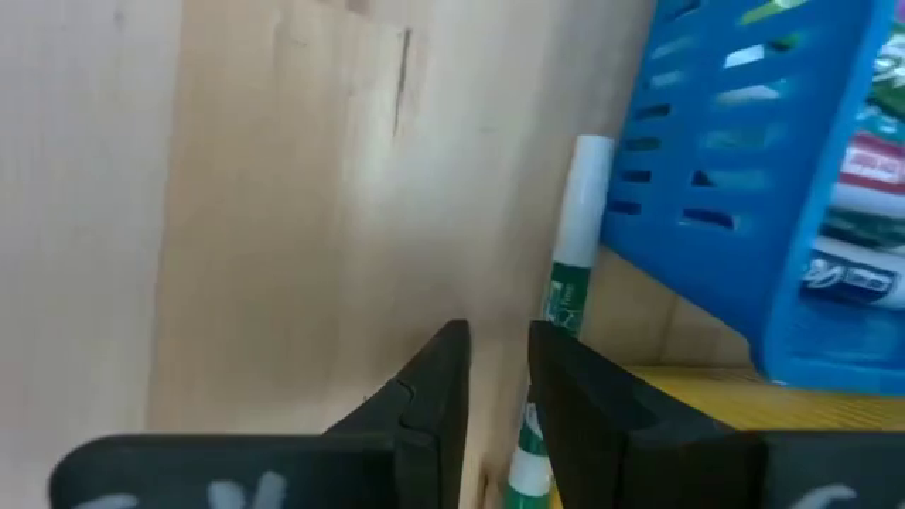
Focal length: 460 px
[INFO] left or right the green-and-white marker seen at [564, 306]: Right.
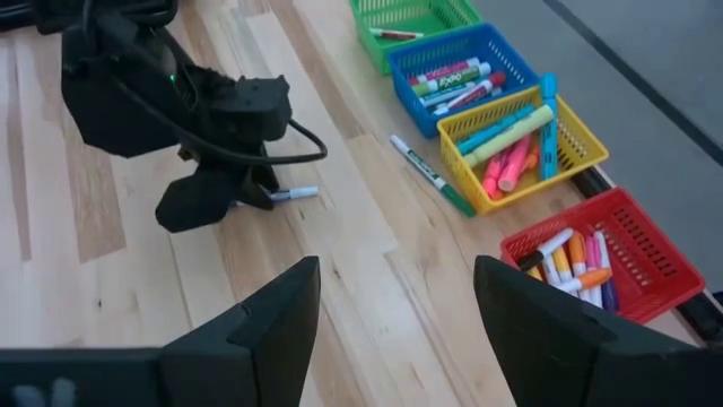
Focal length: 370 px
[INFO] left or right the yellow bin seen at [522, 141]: Right.
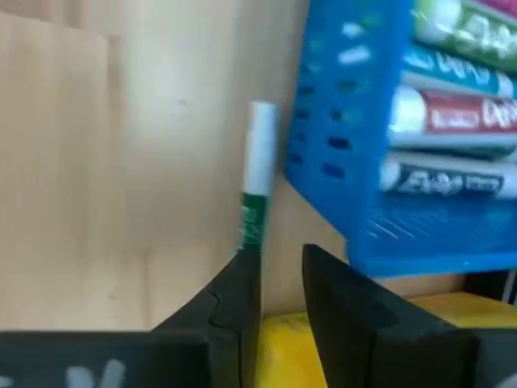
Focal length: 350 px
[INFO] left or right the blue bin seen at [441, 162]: Right.
